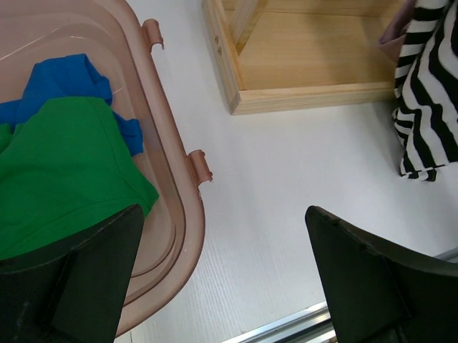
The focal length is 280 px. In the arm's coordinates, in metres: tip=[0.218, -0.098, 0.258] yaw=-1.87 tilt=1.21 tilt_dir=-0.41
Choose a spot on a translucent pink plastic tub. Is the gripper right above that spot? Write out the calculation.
Translucent pink plastic tub: pixel (40, 30)
Where the gripper would land: (184, 238)
Gap right in the picture ≈ -0.206 m
Gap up in the picture ≈ 0.270 m
Picture right, in the arm's axes = (cos(yaw), sin(yaw)) = (cos(-1.87), sin(-1.87)) = (-0.295, -0.956)
Picture up, in the arm's axes = (-sin(yaw), cos(yaw)) = (0.956, -0.295)
Move = gap right * picture right + gap up * picture up = -0.206 * (-0.295, -0.956) + 0.270 * (0.956, -0.295) = (0.319, 0.117) m
Target = tip + move = (0.218, -0.098) + (0.319, 0.117) = (0.537, 0.019) m
Distance to move = sqrt(0.319^2 + 0.117^2) = 0.340 m
Lined up (within 0.02 m)? 0.340 >= 0.02, so no
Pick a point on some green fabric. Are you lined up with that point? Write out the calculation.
Green fabric: pixel (69, 171)
Where the gripper would land: (184, 238)
Gap right in the picture ≈ -0.126 m
Gap up in the picture ≈ 0.065 m
Picture right, in the arm's axes = (cos(yaw), sin(yaw)) = (cos(-1.87), sin(-1.87)) = (-0.295, -0.956)
Picture up, in the arm's axes = (-sin(yaw), cos(yaw)) = (0.956, -0.295)
Move = gap right * picture right + gap up * picture up = -0.126 * (-0.295, -0.956) + 0.065 * (0.956, -0.295) = (0.099, 0.101) m
Target = tip + move = (0.218, -0.098) + (0.099, 0.101) = (0.317, 0.003) m
Distance to move = sqrt(0.099^2 + 0.101^2) = 0.141 m
Lined up (within 0.02 m)? 0.141 >= 0.02, so no
